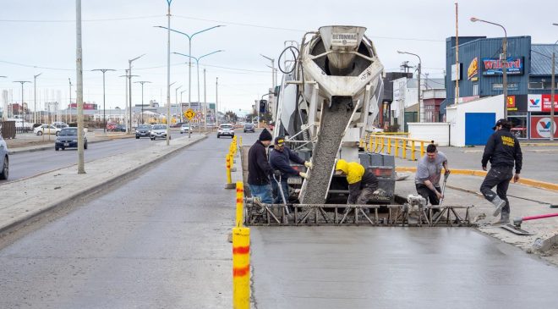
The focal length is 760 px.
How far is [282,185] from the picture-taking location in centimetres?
1445

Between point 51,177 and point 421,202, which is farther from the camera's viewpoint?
point 51,177

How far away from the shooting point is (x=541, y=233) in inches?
476

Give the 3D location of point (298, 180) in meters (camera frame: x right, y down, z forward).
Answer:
(0.38, 0.50, 14.62)

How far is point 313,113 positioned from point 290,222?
7.26 ft

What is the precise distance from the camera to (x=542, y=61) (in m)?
66.2

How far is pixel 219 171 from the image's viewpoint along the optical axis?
26922mm

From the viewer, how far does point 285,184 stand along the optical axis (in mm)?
14445

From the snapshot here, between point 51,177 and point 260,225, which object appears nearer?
point 260,225

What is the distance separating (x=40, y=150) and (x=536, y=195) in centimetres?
3849

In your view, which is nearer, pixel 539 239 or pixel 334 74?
pixel 539 239

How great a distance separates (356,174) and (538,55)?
57725 mm

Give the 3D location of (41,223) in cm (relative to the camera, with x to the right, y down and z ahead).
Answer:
(-414, 119, 1328)

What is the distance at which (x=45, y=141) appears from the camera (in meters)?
62.8

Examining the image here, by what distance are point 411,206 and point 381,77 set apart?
2.62 m

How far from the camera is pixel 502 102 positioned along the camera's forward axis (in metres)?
51.1

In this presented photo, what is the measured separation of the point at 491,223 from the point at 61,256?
24.4ft

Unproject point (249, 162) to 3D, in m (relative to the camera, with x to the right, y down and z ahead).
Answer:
(-0.52, 0.15, 13.48)

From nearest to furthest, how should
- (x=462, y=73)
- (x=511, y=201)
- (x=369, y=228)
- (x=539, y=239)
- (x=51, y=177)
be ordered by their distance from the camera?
(x=539, y=239) < (x=369, y=228) < (x=511, y=201) < (x=51, y=177) < (x=462, y=73)

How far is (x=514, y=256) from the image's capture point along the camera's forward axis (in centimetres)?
1021

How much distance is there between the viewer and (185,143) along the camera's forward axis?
53.7 metres

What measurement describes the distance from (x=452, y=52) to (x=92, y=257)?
6613 centimetres

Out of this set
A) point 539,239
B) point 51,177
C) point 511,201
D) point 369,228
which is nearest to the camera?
point 539,239
